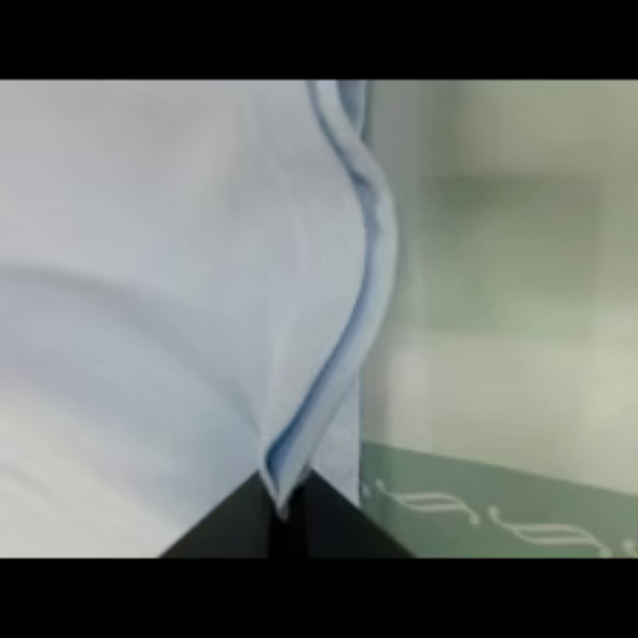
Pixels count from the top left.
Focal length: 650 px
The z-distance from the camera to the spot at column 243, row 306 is 21 cm.
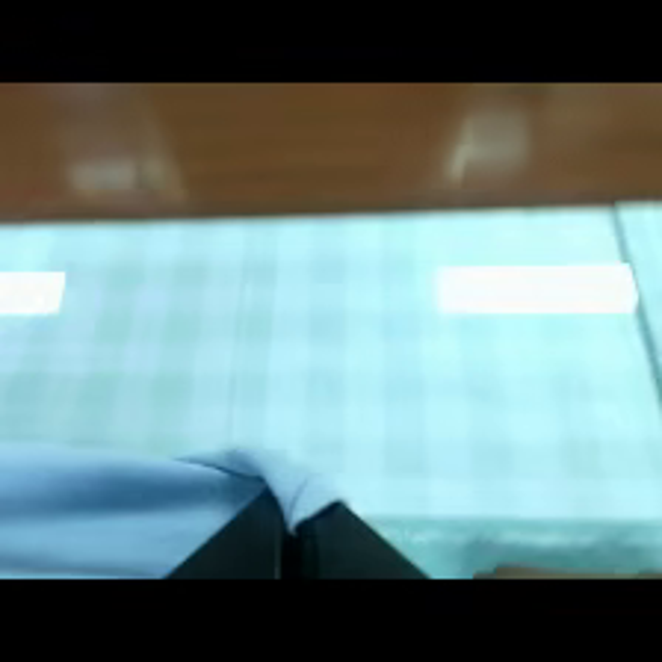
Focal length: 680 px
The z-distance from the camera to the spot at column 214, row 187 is 80 cm.
